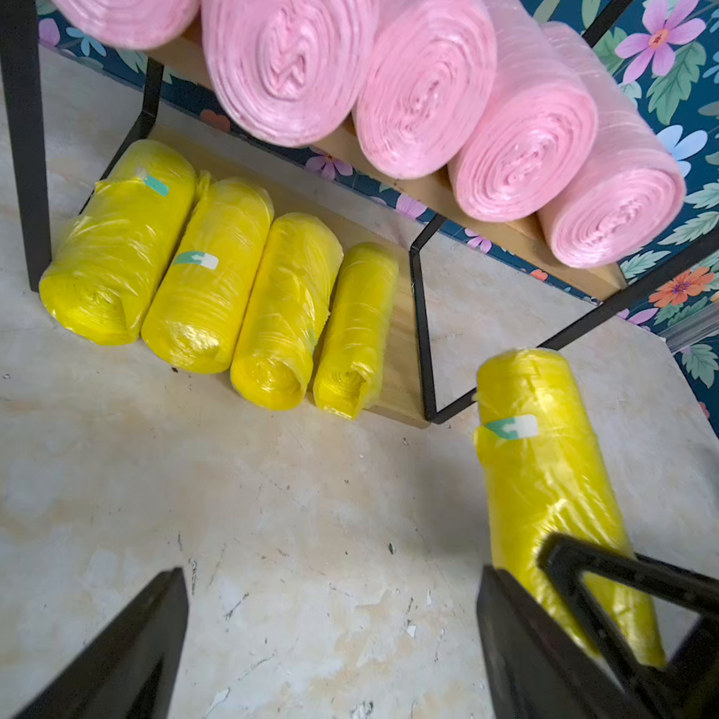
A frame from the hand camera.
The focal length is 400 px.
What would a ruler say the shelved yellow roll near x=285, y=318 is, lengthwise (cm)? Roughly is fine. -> around 14 cm
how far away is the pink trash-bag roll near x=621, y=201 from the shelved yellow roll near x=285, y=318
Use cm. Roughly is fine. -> around 18 cm
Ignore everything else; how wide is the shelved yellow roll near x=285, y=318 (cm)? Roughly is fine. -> around 5 cm
